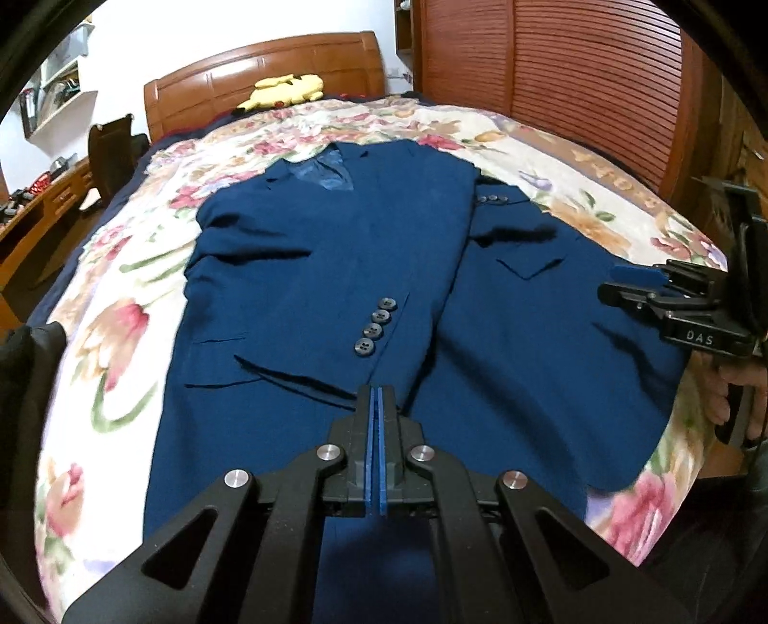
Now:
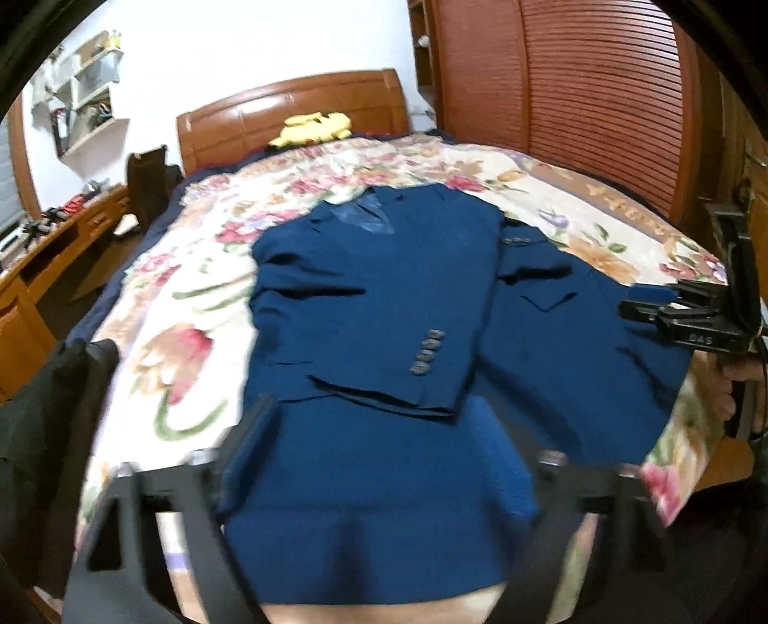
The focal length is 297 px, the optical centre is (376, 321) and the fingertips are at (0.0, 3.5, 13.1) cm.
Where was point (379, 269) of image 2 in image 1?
[332, 229]
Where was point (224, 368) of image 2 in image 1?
[157, 348]
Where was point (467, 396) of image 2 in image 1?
[420, 383]
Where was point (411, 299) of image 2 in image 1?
[363, 261]
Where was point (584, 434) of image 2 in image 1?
[574, 435]
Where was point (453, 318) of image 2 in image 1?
[412, 285]
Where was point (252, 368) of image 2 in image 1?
[178, 347]
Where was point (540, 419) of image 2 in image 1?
[518, 415]
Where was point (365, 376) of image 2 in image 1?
[300, 357]
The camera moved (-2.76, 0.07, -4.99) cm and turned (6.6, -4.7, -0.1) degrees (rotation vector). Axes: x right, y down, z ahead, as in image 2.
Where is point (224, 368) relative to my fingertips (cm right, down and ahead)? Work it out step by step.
Same point in image 1: (157, 348)
Lens distortion: too large to triangulate
Estimated depth ≈ 29.1 cm
Right of the camera ≈ -16.6 cm
Down from the camera ≈ 5.1 cm
Offset = (right, down, depth) − fingertips = (-16.6, 5.1, 29.1) − (0.0, 3.5, 13.1) = (-16.6, 1.6, 16.0) cm
Between the fingers? no
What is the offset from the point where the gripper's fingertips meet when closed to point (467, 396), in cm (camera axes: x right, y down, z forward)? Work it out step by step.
Same point in image 1: (420, 383)
Lens distortion: too large to triangulate
Estimated depth ≈ 23.1 cm
Right of the camera ≈ 7.4 cm
Down from the camera ≈ 6.1 cm
Offset = (right, down, depth) − fingertips = (7.4, 6.1, 23.1) − (0.0, 3.5, 13.1) = (7.4, 2.6, 10.0) cm
Between the fingers? no
